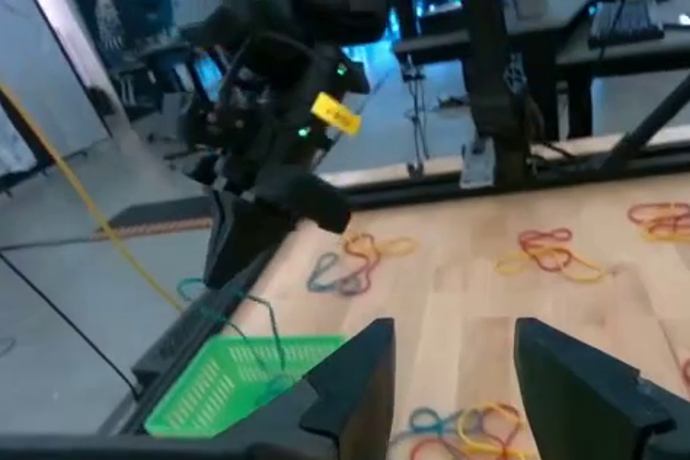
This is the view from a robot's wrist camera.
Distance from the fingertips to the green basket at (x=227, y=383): 430 mm.
